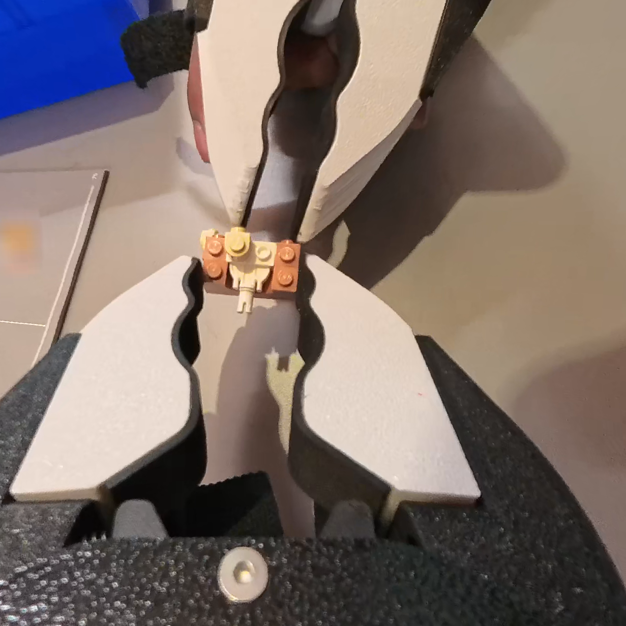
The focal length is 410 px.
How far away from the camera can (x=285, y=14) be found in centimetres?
11.4

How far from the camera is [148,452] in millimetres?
65

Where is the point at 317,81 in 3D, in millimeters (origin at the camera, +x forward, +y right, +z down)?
(176, 1, -101)

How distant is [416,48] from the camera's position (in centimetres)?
12.4

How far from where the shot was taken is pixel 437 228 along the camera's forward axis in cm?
18.7

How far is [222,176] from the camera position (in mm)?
122

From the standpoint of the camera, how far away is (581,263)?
0.582ft

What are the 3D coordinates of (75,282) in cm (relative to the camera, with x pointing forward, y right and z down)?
(19.5, -12.4, -1.6)

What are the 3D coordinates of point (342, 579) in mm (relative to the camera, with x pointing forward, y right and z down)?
(51, 3, 31)

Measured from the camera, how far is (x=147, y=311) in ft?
0.309

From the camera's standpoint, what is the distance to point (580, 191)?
0.613 ft

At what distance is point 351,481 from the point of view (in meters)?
0.068
